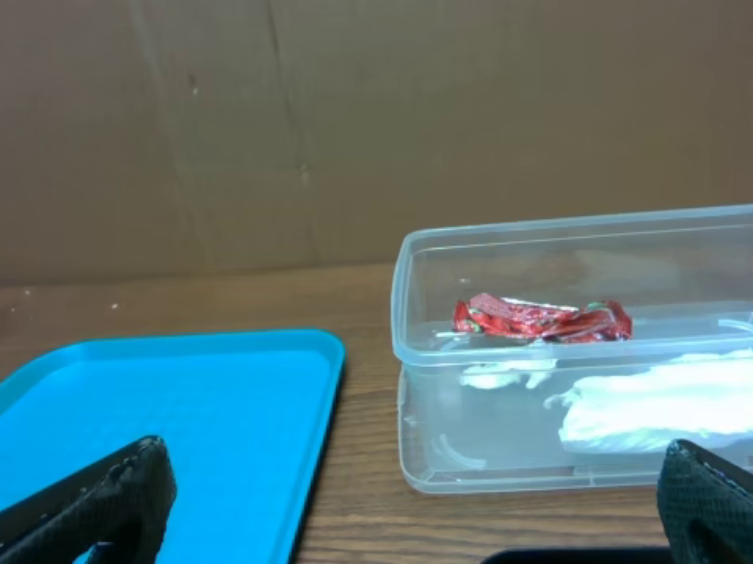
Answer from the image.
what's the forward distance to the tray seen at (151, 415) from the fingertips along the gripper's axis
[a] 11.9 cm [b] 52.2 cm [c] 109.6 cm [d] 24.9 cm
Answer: [d] 24.9 cm
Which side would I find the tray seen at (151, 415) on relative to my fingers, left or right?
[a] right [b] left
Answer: [b] left
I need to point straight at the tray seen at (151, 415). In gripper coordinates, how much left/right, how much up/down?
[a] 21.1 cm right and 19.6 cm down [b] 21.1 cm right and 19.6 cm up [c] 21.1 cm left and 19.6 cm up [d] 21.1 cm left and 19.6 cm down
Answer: [d] 21.1 cm left and 19.6 cm down
